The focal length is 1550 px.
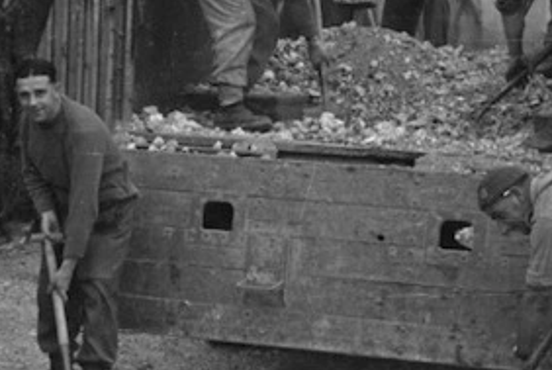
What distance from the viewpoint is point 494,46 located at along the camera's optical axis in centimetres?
865

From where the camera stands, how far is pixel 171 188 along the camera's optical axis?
6.88m

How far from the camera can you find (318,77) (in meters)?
7.96

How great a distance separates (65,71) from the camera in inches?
408

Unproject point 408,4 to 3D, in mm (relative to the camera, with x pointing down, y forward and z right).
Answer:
(-1038, 8936, 761)

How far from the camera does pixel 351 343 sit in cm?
675

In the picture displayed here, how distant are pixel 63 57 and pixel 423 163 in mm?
4396

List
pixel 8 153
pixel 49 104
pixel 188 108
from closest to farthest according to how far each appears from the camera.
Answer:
pixel 49 104 → pixel 188 108 → pixel 8 153

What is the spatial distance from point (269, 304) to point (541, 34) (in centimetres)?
250

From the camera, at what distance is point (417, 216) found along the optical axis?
660 cm

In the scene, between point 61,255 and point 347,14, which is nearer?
point 61,255

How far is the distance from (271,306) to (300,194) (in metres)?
0.51

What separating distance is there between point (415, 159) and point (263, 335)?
103 cm

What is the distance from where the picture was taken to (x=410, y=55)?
317 inches

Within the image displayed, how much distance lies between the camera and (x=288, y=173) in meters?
6.73

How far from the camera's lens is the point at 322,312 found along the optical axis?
6.76 metres

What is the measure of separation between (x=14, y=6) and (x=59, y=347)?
4.36 m

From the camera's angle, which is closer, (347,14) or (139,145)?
(139,145)

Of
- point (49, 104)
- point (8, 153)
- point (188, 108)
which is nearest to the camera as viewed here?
point (49, 104)

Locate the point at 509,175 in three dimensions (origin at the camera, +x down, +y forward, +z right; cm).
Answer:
(-4, 606, 91)

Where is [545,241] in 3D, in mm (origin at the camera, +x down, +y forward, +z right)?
(219, 5974, 1037)

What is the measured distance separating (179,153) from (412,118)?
1299 millimetres
